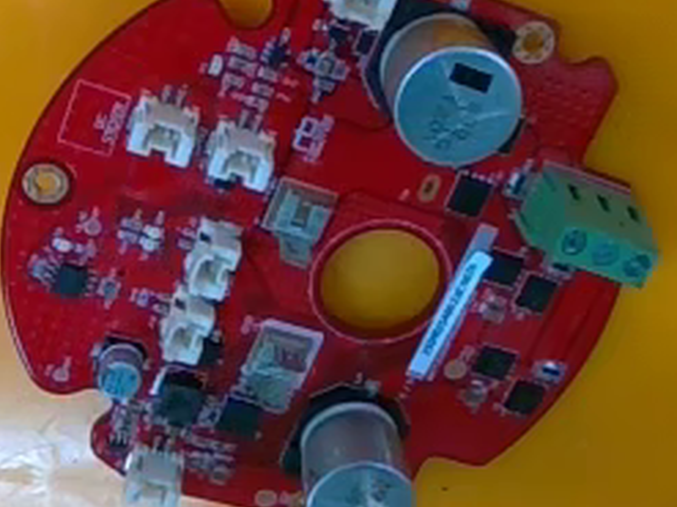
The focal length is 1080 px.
is the round red circuit board thinner than 0.043 m across
True or false?
False.
I want to know how far the round red circuit board is from the camera. (Unit: metres) Just the number.
0.157
